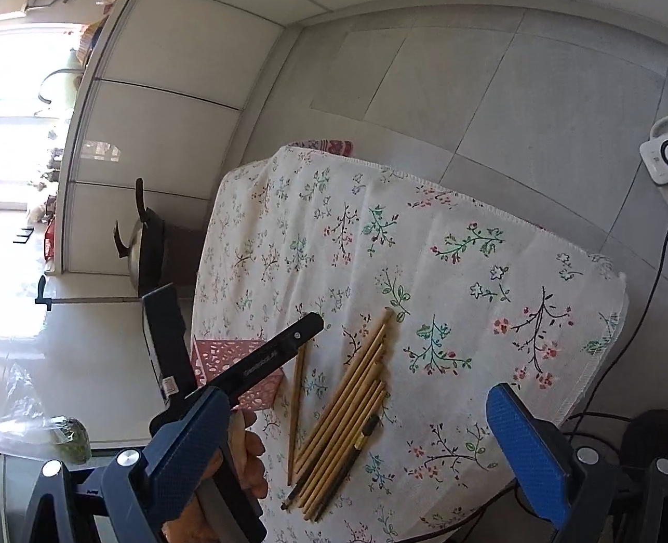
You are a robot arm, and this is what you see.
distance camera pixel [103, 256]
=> 113.0cm
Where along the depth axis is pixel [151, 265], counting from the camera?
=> 99.5cm
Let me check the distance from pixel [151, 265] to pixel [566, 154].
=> 117.6cm
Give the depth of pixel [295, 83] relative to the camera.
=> 103.4cm
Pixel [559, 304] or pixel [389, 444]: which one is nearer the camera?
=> Pixel [559, 304]
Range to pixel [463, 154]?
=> 50.3cm
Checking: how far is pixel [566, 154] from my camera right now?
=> 35.7cm
